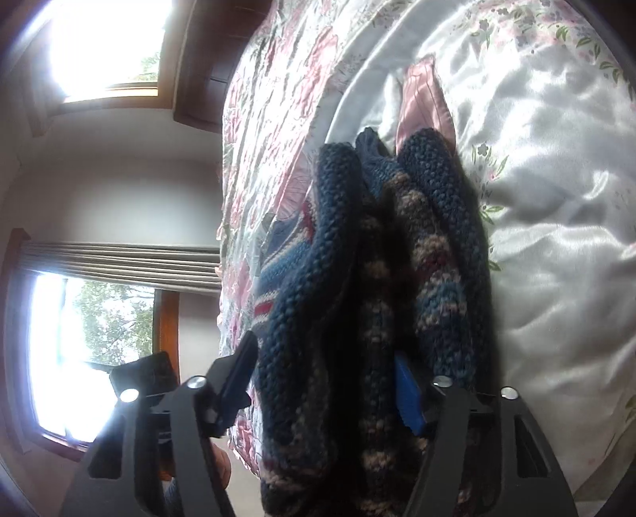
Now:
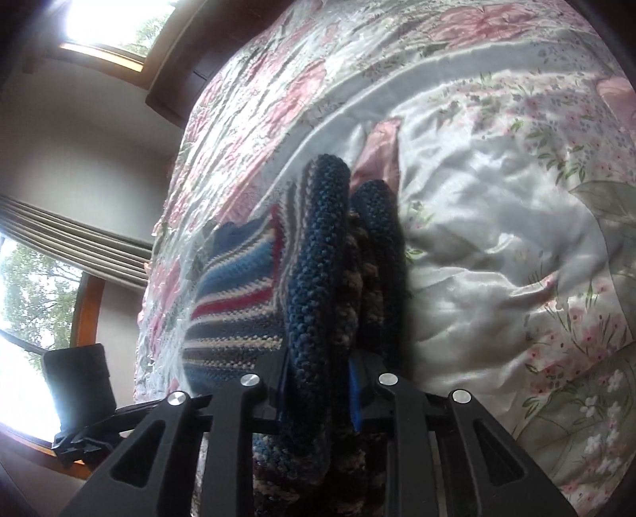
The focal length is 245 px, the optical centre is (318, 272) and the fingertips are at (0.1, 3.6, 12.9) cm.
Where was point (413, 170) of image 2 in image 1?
[466, 107]
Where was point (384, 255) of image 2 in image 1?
[454, 219]
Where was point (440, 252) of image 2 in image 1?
[525, 205]
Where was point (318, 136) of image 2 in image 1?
[350, 99]
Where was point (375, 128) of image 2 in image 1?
[407, 74]
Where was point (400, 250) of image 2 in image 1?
[473, 210]
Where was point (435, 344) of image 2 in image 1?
[535, 333]
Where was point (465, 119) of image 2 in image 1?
[504, 36]
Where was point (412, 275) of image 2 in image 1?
[495, 240]
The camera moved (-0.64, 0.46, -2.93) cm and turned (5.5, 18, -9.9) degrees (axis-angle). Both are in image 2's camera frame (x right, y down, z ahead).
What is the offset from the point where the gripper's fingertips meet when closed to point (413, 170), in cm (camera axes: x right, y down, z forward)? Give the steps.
In image 1: (466, 107)
Lens distortion: too large to triangulate
Depth by eye ≈ 15.0 cm
Right of the camera ≈ 6.6 cm
Down from the camera ≈ -7.1 cm
Offset = (right, down, depth) − fingertips = (6.6, -7.1, 15.0) − (0.1, 3.6, 12.9) = (6.5, -10.7, 2.1) cm
Between the fingers? no
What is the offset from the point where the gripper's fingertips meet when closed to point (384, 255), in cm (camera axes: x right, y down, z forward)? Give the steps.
In image 1: (454, 219)
Lens distortion: too large to triangulate
Depth by eye ≈ 13.9 cm
Right of the camera = (x − centre x) × depth ÷ focal length = (384 − 318) × 13.9 ÷ 245 = 3.7 cm
Down from the camera = (y − centre y) × depth ÷ focal length = (255 − 272) × 13.9 ÷ 245 = -1.0 cm
Offset = (right, down, depth) − fingertips = (3.7, -1.0, 13.9) − (0.1, 3.6, 12.9) = (3.6, -4.6, 1.0) cm
Between the fingers? no
